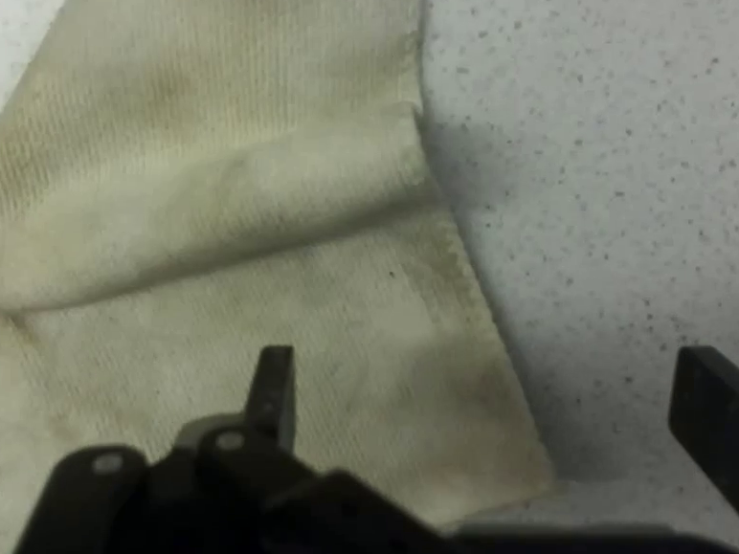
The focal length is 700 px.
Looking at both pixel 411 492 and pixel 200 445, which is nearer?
pixel 200 445

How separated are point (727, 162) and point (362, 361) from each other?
129 millimetres

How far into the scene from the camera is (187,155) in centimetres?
21.5

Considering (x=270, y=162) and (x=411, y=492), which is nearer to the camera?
(x=270, y=162)

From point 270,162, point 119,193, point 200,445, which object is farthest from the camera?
point 119,193

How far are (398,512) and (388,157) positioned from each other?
0.346 feet

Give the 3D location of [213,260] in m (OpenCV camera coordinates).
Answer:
(-0.046, -0.005, 0.207)

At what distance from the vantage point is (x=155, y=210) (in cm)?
19.7

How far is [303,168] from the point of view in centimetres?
18.2

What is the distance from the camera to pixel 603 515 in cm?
24.1

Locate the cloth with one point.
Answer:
[188,104]

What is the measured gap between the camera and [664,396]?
0.766 ft

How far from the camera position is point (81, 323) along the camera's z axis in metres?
0.222

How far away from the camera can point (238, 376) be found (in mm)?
227

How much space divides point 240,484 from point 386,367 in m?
0.126

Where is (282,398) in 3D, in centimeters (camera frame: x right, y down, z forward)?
(-1.6, 2.3, 13.1)

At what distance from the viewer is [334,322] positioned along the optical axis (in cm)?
22.5

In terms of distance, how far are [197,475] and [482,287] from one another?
135mm
